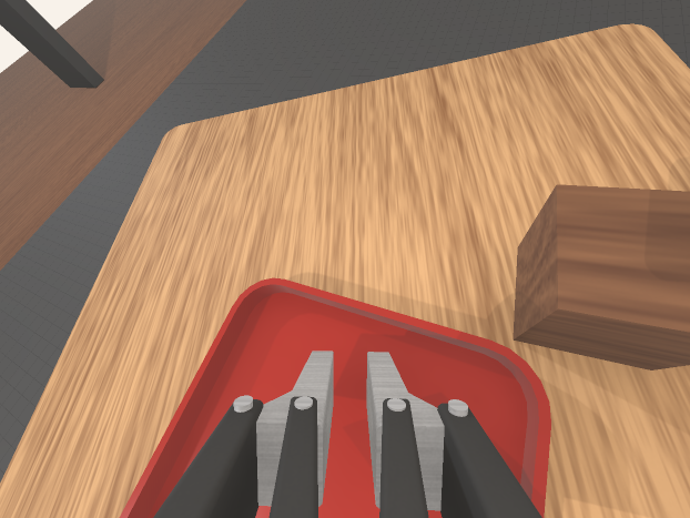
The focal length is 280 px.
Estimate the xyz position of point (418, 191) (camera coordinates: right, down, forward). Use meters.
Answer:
(0.041, -0.038, 0.154)

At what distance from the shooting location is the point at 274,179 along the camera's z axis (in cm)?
18.7

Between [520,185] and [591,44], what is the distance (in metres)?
0.121

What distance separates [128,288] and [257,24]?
1.022 feet

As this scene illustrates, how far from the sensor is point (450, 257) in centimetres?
13.2

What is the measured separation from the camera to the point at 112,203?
221 millimetres

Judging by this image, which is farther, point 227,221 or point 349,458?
point 227,221

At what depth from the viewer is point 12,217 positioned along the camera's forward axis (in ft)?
4.774

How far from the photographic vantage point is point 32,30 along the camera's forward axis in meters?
1.690

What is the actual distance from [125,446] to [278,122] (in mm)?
217

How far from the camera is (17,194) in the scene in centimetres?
155.7

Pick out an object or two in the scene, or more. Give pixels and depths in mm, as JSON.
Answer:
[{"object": "cube", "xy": [614, 276], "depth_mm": 74}]

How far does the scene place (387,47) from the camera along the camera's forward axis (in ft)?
0.743

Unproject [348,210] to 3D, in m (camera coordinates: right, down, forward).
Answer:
(0.003, -0.028, 0.160)

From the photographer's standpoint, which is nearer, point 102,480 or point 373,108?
point 102,480

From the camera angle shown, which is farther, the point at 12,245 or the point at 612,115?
the point at 12,245

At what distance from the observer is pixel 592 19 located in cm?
18.3

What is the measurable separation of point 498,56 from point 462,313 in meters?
0.184
